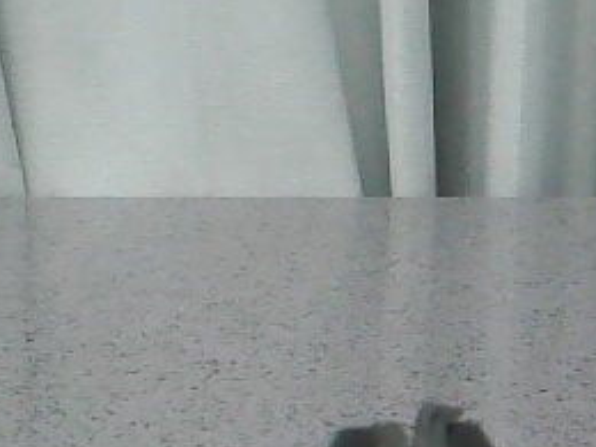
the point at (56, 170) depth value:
69.2 centimetres
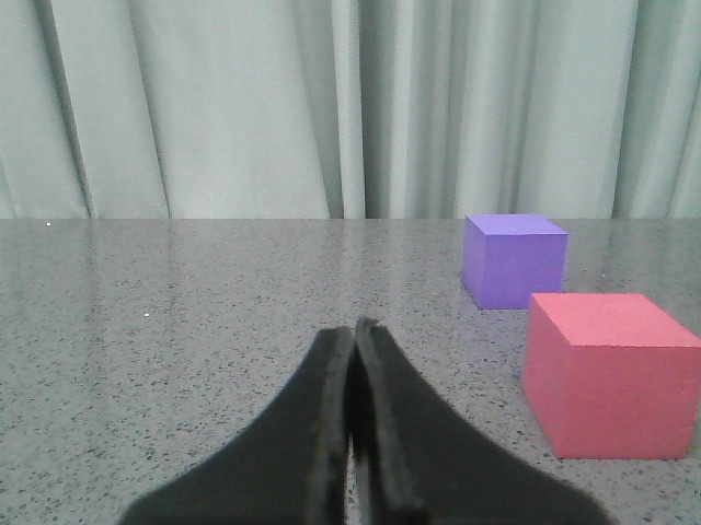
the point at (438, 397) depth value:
8.6 centimetres
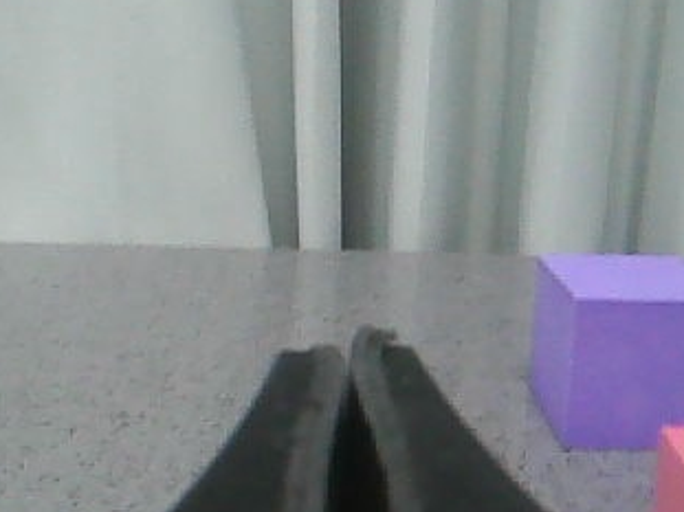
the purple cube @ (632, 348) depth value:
41.3 centimetres
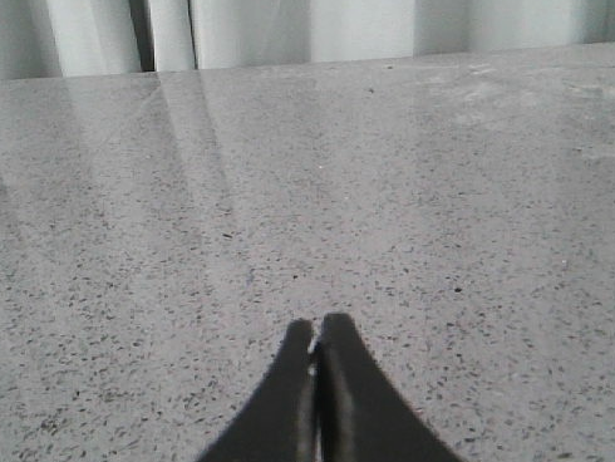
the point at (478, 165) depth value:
38.5 centimetres
